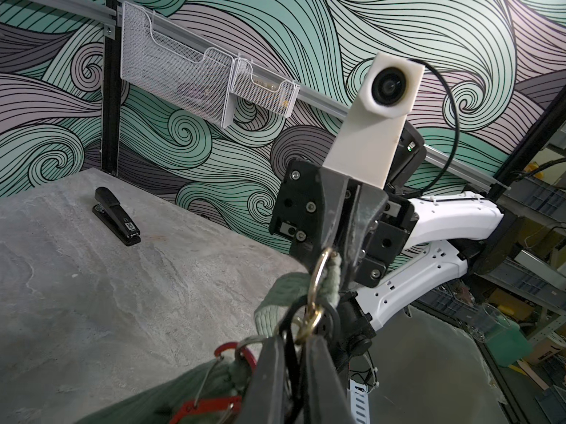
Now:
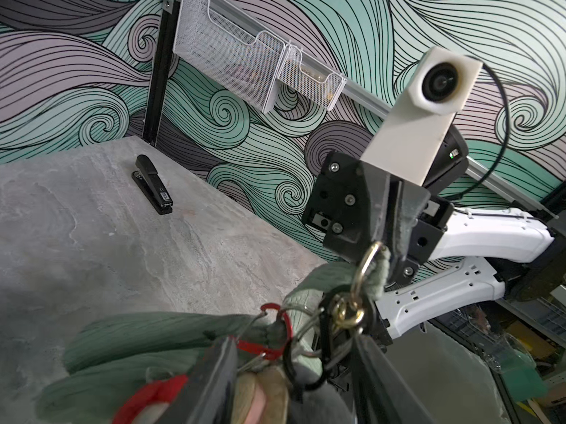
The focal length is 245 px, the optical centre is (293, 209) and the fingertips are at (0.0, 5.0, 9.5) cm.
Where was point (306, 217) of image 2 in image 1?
[273, 227]
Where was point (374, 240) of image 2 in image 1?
[324, 247]
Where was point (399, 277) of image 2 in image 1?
[359, 279]
